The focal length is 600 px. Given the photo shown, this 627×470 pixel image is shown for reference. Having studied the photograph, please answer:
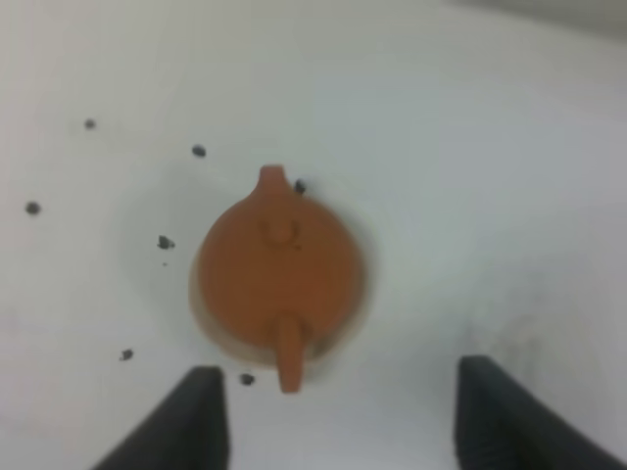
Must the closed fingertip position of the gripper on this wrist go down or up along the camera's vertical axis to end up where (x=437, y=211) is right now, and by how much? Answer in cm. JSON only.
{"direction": "up", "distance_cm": 4.6}

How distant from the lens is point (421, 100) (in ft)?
1.445

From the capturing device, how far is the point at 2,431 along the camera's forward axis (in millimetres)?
325

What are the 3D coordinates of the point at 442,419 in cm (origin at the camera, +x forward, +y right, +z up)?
(34.0, 7.2, -10.4)

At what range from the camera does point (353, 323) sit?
14.17 inches

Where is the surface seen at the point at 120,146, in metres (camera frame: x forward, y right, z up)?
(0.405, -0.132, 0.061)

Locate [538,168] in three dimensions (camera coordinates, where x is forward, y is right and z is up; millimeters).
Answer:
(421, 156, 47)

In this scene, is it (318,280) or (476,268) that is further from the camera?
(476,268)

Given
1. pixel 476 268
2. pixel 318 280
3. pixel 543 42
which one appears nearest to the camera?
pixel 318 280

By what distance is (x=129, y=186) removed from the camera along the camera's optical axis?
1.287 ft

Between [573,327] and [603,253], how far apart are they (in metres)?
0.060

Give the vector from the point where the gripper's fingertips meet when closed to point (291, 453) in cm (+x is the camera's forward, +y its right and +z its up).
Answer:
(20.9, -1.6, -9.0)

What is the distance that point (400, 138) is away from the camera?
42.4 cm

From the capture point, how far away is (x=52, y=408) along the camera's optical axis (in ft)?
1.088

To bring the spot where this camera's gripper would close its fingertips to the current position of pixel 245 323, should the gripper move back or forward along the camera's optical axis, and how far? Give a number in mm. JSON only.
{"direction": "forward", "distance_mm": 186}

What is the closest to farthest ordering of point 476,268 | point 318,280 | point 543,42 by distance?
point 318,280
point 476,268
point 543,42

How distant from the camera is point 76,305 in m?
0.357

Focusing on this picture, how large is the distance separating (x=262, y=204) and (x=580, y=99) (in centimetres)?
27.7

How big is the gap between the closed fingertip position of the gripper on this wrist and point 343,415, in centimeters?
23.1

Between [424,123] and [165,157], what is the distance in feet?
0.604

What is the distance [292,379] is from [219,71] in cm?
24.0

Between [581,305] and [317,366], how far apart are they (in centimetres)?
17.1

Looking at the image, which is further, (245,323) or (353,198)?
(353,198)

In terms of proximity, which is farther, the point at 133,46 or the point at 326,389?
the point at 133,46

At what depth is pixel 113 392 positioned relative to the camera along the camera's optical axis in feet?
1.106

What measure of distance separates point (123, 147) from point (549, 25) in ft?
1.142

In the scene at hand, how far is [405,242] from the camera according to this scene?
15.19 inches
